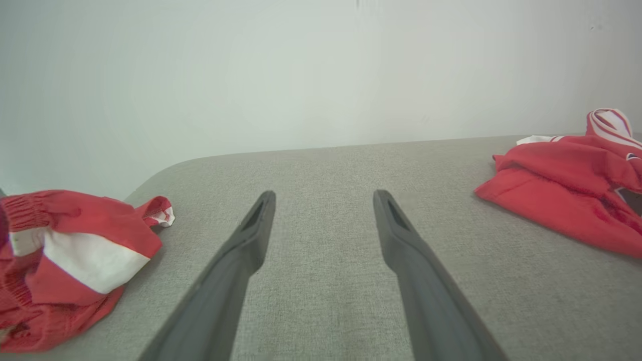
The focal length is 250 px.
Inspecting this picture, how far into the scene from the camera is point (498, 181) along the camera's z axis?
0.28m

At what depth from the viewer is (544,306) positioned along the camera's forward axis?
7.28 inches

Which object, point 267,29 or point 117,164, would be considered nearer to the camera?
point 267,29

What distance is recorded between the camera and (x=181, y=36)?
51.3 cm

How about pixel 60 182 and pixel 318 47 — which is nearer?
pixel 318 47

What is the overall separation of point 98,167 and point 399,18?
0.86 m

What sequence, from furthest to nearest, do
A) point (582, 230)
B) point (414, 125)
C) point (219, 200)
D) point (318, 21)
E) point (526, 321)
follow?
point (414, 125) → point (318, 21) → point (219, 200) → point (582, 230) → point (526, 321)

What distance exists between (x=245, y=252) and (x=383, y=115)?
600 mm

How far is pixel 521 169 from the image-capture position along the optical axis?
0.28m

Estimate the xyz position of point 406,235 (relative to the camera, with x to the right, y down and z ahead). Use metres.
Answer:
(0.030, 0.016, 0.085)

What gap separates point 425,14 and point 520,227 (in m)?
0.49

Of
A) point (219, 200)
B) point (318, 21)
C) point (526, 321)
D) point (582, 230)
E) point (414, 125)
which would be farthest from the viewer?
point (414, 125)

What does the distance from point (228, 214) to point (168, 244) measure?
0.07 meters

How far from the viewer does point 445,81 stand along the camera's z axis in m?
0.57

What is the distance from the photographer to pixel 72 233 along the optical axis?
0.20m

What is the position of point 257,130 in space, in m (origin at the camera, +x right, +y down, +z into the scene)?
(-0.159, -0.156, 0.620)

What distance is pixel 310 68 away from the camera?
0.55 m

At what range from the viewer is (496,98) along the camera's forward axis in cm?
59.2

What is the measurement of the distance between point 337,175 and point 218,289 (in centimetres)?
30.1

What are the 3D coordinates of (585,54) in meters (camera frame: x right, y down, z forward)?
(0.642, -0.329, 0.539)

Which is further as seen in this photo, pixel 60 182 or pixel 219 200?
pixel 60 182

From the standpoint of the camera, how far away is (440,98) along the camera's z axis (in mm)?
591

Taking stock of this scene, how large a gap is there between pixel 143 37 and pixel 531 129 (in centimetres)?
97.8
